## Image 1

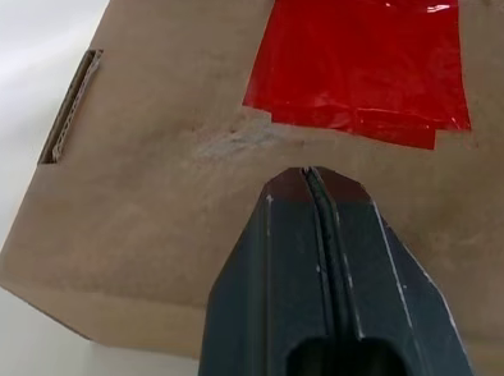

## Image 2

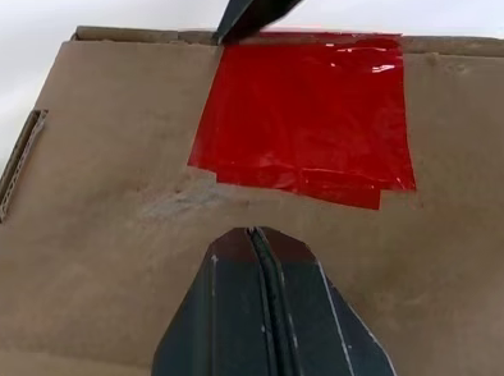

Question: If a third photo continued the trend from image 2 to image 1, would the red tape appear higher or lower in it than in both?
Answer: higher

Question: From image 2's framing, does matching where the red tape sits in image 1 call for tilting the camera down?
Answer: yes

